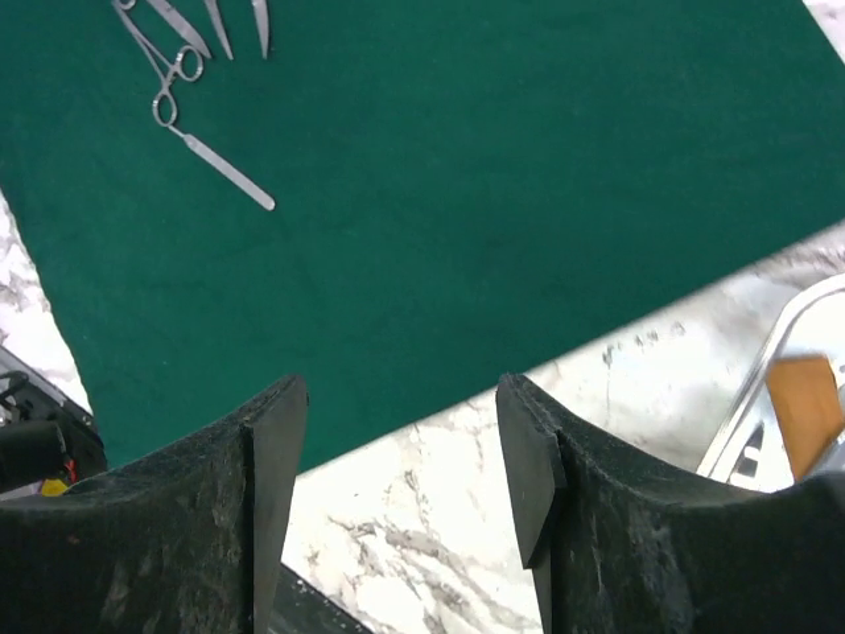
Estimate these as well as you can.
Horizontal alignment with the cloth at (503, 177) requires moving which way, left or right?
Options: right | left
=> right
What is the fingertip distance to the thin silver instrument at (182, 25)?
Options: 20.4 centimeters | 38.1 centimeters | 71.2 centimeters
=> 38.1 centimeters
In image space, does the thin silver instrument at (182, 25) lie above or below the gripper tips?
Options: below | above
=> above
